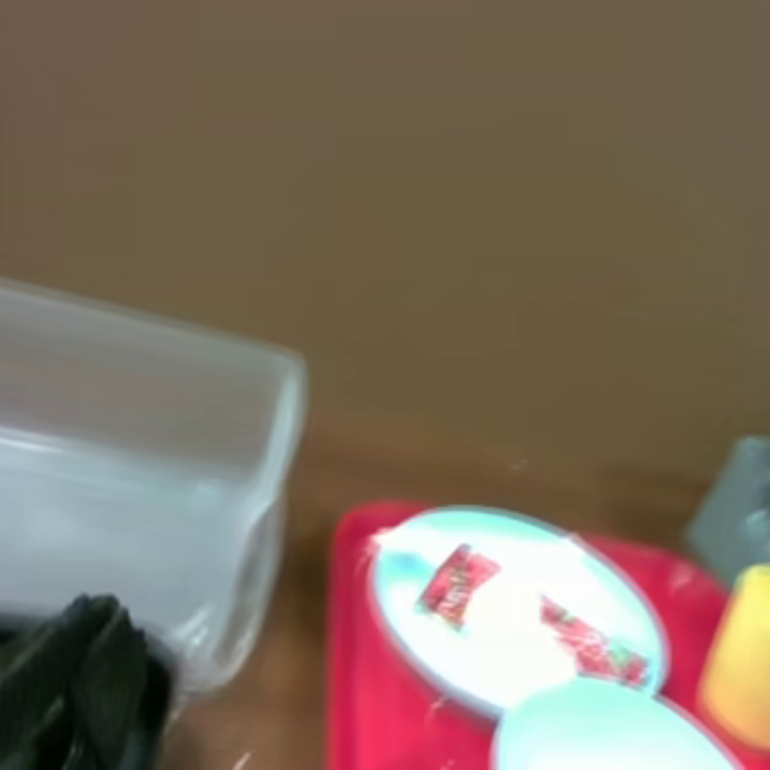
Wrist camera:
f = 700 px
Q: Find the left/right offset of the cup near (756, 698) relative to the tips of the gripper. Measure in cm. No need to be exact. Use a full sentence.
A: The arm's lateral step to align the jaws with the cup near (756, 698) is 16 centimeters right.
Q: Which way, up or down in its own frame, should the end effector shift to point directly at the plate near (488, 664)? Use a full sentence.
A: In the gripper's own frame, pointing straight at the plate near (488, 664) requires the gripper to move down.
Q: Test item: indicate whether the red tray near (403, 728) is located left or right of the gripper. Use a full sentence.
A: In this image, the red tray near (403, 728) sits on the gripper's left.
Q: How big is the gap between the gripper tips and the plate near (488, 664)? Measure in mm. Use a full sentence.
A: The separation between the fingertips and the plate near (488, 664) measures 302 millimeters.
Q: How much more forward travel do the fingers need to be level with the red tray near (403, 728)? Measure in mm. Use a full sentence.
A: Along the gripper's pointing direction, the red tray near (403, 728) lies ahead of the fingertips by 159 millimeters.
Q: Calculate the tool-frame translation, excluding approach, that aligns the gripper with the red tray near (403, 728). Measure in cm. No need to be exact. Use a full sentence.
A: In the gripper's frame, pointing the fingers straight at the red tray near (403, 728) calls for a shift of 4 centimeters left and 23 centimeters down.
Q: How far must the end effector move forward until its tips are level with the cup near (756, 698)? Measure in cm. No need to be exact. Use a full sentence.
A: The axial distance from the jaws to the cup near (756, 698) is 20 centimeters.
